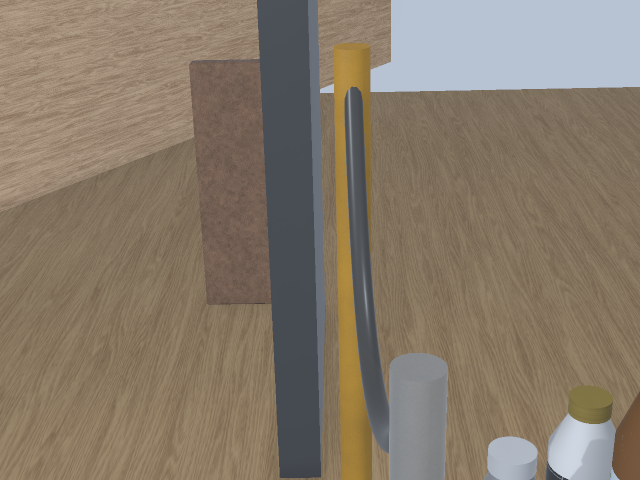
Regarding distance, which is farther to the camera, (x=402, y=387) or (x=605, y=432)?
(x=605, y=432)

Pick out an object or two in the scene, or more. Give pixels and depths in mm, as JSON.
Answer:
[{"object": "bottle", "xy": [583, 438], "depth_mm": 666}]

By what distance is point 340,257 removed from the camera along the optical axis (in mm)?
521

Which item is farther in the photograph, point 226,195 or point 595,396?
point 226,195

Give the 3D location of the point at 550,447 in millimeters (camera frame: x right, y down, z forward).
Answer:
(166, 149, 686)

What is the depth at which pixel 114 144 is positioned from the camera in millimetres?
3845

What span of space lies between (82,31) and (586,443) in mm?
3252

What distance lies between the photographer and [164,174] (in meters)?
3.779

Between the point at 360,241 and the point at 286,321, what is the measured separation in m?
1.336

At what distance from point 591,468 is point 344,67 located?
355 millimetres

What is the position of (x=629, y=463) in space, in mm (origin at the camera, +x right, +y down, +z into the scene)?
(196, 142, 604)

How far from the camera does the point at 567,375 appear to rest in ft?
7.495

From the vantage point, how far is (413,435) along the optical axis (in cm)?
26.5

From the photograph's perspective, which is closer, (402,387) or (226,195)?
(402,387)

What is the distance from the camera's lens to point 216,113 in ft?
8.112

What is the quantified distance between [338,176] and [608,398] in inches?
11.50

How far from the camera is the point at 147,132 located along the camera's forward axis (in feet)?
13.105

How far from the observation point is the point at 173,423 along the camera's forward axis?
2.133 m
